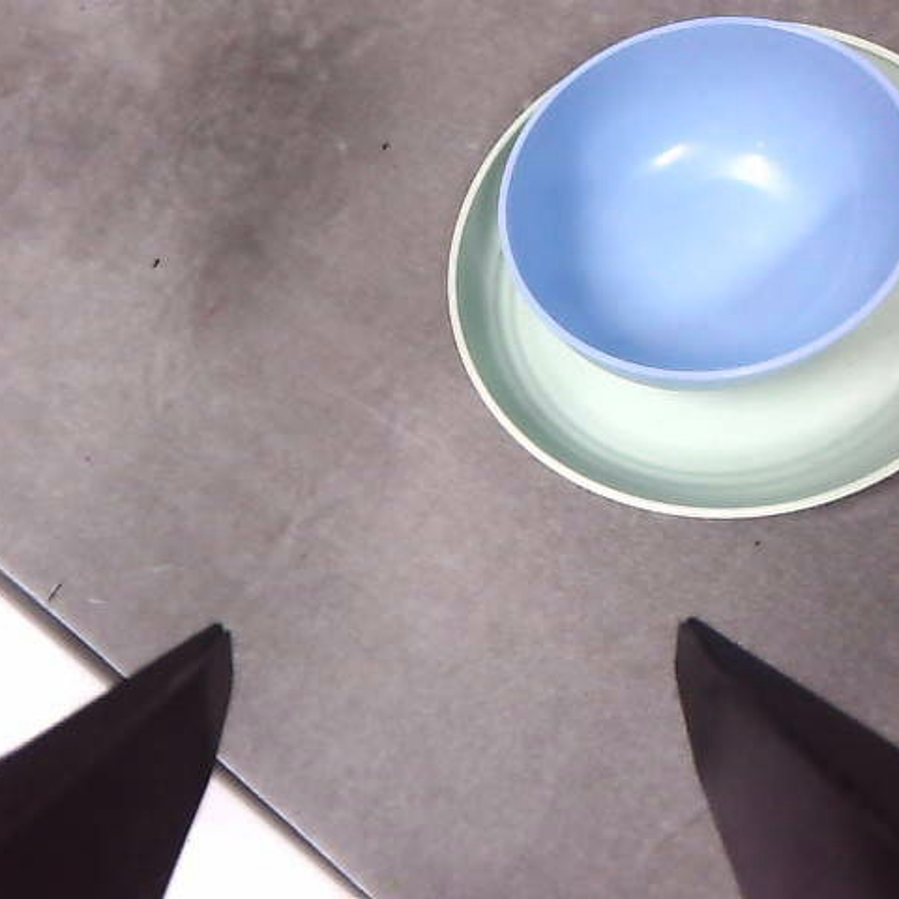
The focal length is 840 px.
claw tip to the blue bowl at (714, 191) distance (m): 0.28
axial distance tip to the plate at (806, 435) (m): 0.18
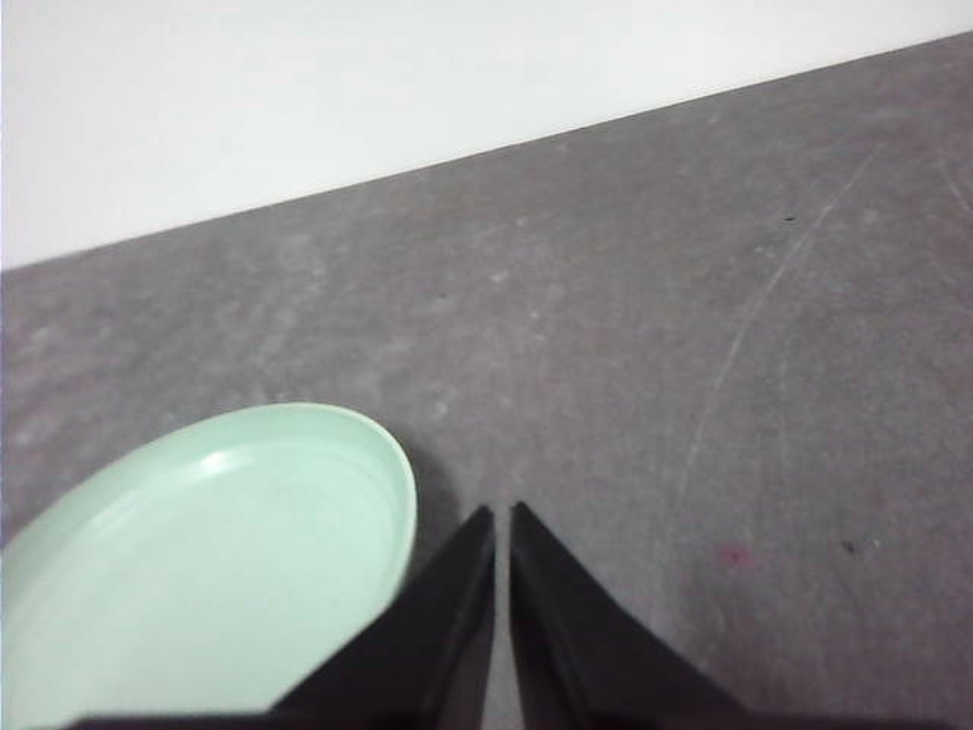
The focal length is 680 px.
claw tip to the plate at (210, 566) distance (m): 0.23
